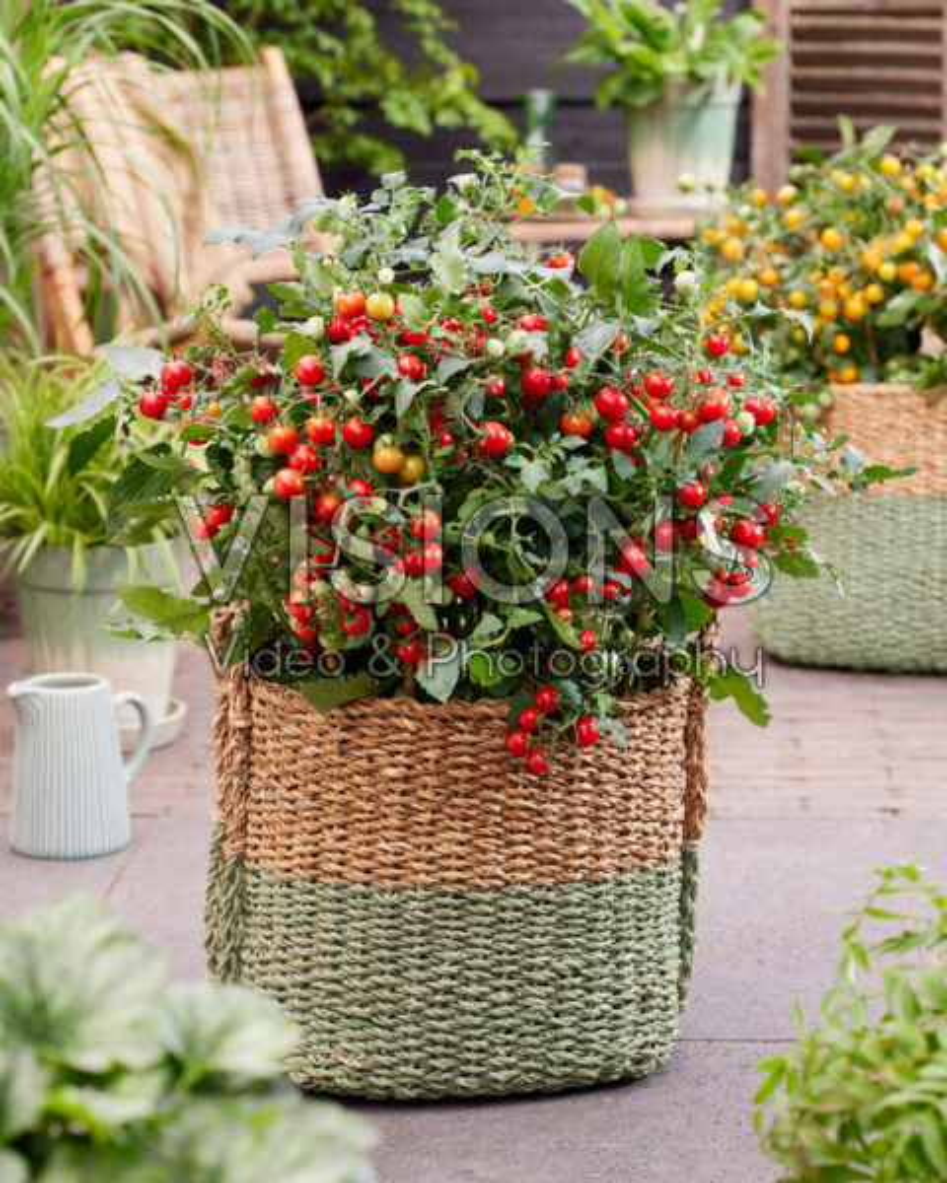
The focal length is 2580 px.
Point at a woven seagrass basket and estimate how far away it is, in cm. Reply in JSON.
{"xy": [456, 892], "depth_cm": 174.6}
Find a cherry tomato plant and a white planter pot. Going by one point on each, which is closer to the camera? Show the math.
Cherry tomato plant: pixel (474, 468), depth ≈ 170.1 cm
White planter pot: pixel (683, 142), depth ≈ 374.2 cm
Depths: 170.1 < 374.2
Closer to the camera: cherry tomato plant
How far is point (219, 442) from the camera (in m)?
1.734
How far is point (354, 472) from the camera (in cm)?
168.9
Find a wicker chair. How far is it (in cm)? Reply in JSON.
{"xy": [237, 184], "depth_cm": 369.9}
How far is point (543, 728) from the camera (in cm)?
172.6
